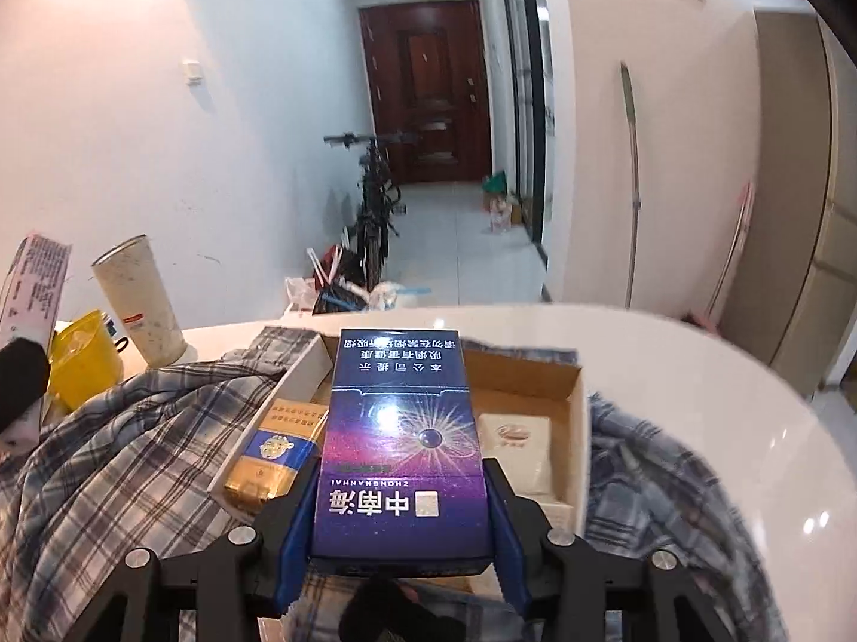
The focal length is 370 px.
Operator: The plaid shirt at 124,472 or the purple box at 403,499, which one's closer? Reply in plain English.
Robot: The purple box is closer to the camera.
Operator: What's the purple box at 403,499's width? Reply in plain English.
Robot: About 4.8 cm, judging by the image.
